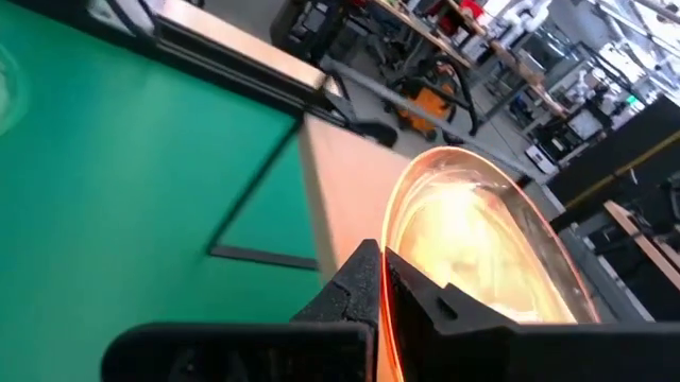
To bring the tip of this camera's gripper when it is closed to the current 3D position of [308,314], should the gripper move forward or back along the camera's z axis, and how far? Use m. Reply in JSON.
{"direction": "back", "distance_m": 0.048}

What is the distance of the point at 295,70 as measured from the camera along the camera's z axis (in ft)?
1.708

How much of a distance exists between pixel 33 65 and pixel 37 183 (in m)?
0.117

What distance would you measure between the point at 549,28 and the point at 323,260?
5703 mm

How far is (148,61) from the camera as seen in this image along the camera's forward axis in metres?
0.352

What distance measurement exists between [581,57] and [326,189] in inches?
222.21

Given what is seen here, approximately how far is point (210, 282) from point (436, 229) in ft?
0.565

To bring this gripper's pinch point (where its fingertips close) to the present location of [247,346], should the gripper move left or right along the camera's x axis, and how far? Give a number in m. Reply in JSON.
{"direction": "left", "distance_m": 0.021}

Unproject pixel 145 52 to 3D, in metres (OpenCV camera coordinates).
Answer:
(-0.201, -0.143, 0.349)

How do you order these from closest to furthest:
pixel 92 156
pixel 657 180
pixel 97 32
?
pixel 92 156
pixel 97 32
pixel 657 180

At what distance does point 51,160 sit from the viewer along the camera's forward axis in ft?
0.758

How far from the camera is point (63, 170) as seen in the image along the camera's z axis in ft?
0.760

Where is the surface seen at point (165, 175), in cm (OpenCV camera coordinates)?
(-14.3, -1.3, 27.8)

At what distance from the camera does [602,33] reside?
14.291ft

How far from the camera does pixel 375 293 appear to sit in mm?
70

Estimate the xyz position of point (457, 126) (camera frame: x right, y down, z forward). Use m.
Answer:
(1.118, -0.629, 3.306)

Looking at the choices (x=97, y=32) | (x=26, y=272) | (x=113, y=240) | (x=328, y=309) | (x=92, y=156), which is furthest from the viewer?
(x=97, y=32)

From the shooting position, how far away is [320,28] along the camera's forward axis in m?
2.360

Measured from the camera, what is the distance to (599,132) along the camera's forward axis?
429.4 cm

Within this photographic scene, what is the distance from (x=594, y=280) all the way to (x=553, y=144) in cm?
304.4

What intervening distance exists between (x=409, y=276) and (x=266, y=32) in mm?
2736

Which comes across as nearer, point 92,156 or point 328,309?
point 328,309

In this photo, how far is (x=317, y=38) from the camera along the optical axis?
7.886ft

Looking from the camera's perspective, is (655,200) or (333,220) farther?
(655,200)

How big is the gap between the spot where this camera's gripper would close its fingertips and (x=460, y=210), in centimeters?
7.1

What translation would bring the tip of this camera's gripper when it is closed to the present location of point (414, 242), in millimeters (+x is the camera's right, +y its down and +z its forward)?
(20, 2, 33)

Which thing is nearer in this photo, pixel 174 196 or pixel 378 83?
pixel 174 196
